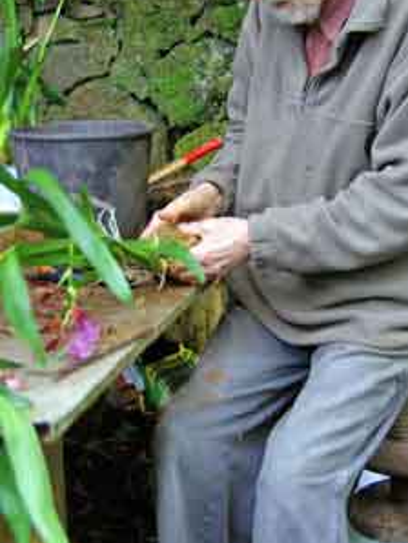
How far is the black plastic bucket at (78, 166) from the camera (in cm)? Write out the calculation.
Edge pixels: (14, 164), (150, 164)
True size ≈ 27.9 cm
Size in the image = 150 − 14 = 136 px
Focal length ≈ 1200 px
Distance from the camera = focal length × true size ÷ size in the image = 1200 × 27.9 ÷ 136 = 246.2 cm
